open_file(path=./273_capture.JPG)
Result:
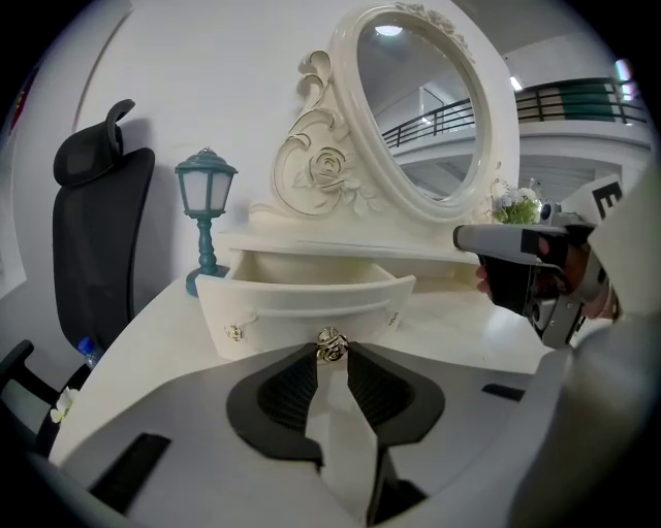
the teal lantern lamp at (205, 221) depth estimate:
16.2 centimetres
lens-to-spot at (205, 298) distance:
8.6 centimetres
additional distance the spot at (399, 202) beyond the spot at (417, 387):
23.3 centimetres
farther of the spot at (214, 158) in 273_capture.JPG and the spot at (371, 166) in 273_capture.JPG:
the spot at (371, 166) in 273_capture.JPG
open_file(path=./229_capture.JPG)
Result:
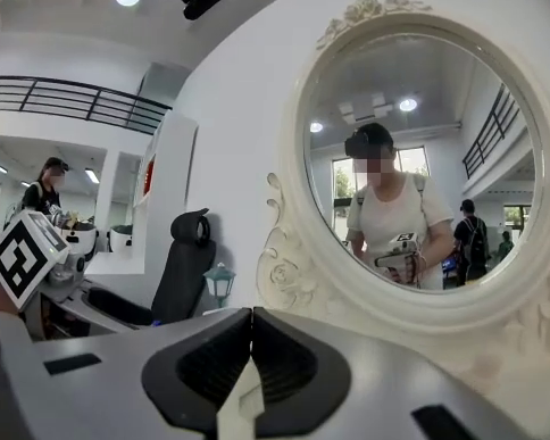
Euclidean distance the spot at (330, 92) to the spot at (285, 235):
35.4 centimetres
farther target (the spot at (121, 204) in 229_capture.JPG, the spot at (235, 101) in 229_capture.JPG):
the spot at (121, 204) in 229_capture.JPG
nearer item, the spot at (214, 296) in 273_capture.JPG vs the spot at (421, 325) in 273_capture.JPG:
the spot at (214, 296) in 273_capture.JPG
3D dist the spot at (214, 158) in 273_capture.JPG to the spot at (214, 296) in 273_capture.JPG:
16.5 centimetres
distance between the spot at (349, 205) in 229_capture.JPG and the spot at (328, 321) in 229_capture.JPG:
21.4 centimetres
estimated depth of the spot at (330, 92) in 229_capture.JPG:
35.4 centimetres
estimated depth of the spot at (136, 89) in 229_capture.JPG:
244.8 centimetres
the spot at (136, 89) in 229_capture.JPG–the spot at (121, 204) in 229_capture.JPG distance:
252.7 centimetres
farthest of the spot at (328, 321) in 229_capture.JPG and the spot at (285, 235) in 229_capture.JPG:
the spot at (285, 235) in 229_capture.JPG
